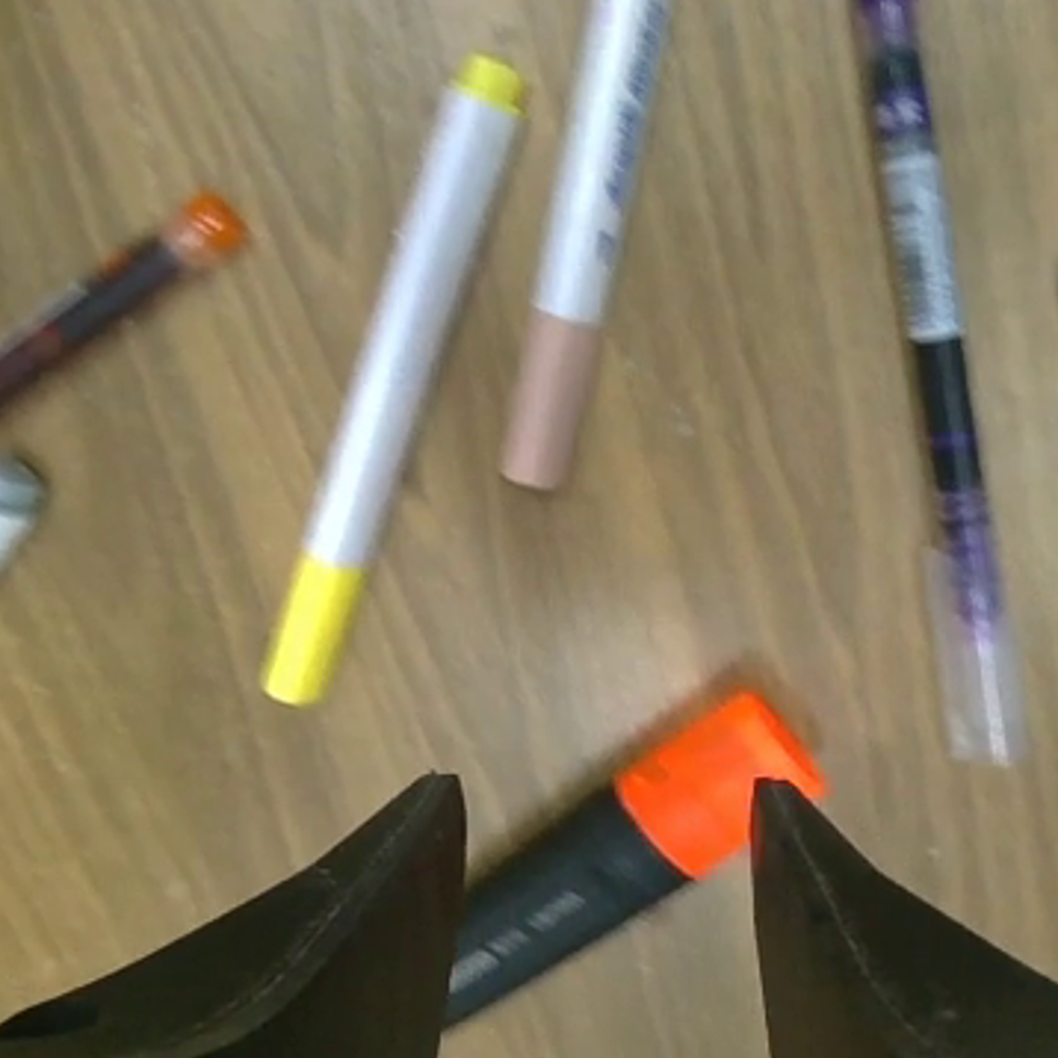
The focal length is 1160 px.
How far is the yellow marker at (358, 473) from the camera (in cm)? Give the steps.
Physical span ≈ 12.3 cm
Opposite edges: (281, 701), (498, 63)
Apparent span = √((498 - 281)² + (701 - 63)²) = 674 px
Depth = focal length × physical span / apparent span = 1160 × 12.3 / 674 = 21.2 cm
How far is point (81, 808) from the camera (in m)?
0.247
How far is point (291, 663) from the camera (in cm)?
22.5
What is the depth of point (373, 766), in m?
0.241
